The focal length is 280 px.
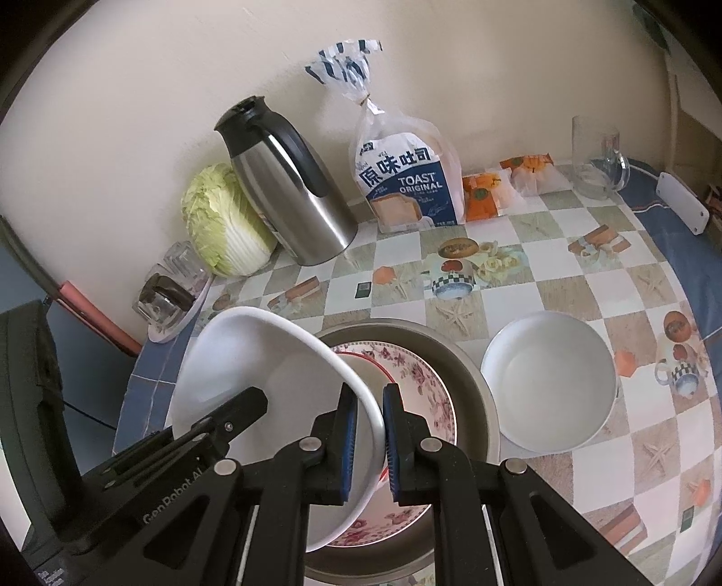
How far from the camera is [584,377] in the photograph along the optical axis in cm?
17.2

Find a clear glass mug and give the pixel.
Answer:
[596, 158]

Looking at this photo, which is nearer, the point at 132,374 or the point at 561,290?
the point at 561,290

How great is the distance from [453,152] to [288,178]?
0.750 ft

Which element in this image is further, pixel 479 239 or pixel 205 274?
pixel 205 274

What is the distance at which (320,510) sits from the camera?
0.102m

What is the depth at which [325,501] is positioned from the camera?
6.4 centimetres

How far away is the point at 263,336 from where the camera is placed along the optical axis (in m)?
0.141

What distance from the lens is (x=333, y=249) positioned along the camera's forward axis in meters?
0.426

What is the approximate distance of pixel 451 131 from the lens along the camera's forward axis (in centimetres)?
37.8

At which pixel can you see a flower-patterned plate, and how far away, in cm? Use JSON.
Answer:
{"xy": [420, 383], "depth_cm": 22.4}

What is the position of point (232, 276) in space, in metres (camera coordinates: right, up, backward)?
(-0.255, 0.079, -0.484)

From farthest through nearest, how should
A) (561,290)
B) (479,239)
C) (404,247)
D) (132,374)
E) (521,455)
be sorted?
(132,374) > (404,247) > (479,239) > (561,290) > (521,455)

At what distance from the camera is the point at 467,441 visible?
172mm

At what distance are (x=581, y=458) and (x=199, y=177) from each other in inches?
24.13

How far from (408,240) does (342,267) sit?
106 mm

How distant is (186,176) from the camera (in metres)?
0.461

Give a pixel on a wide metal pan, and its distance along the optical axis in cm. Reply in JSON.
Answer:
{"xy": [465, 365], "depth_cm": 20.3}

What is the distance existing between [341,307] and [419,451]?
29.8 cm

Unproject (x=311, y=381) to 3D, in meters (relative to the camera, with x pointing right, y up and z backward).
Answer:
(-0.029, -0.034, -0.142)
